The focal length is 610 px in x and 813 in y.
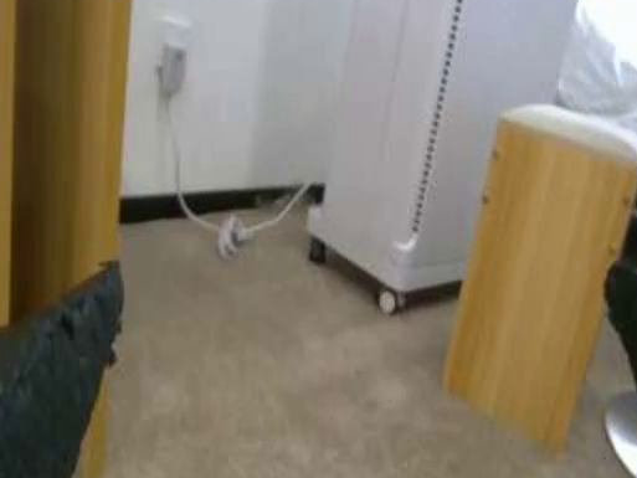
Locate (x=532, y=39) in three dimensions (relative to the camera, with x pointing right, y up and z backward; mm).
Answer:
(502, 351, -1441)

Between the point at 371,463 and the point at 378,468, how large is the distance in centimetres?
1.3

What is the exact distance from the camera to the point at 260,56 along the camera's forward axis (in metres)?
1.687

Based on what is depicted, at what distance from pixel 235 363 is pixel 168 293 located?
0.242 metres

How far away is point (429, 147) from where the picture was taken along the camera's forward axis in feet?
4.221

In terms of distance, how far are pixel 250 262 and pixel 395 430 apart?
596 mm

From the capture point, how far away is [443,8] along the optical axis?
1.236 m

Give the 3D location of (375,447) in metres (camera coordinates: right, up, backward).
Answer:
(0.090, -0.250, -0.949)

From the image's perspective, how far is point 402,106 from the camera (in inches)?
52.04

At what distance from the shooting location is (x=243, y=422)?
0.930 m

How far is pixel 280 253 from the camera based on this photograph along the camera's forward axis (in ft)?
5.150

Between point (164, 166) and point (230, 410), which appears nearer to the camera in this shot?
point (230, 410)

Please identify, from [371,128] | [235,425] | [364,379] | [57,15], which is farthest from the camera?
[371,128]

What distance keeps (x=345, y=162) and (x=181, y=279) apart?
0.438m

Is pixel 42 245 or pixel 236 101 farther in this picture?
pixel 236 101

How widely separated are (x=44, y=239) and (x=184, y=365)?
0.333m

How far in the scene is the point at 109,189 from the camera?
67.1 centimetres

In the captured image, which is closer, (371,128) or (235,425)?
(235,425)

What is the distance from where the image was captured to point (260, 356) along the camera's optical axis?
110.9 cm

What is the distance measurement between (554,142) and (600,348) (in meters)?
0.688

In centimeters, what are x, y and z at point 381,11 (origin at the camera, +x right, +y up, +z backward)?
(13.7, 37.0, -134.2)

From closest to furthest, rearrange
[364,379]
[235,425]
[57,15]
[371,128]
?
[57,15]
[235,425]
[364,379]
[371,128]

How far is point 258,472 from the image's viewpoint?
0.842 metres
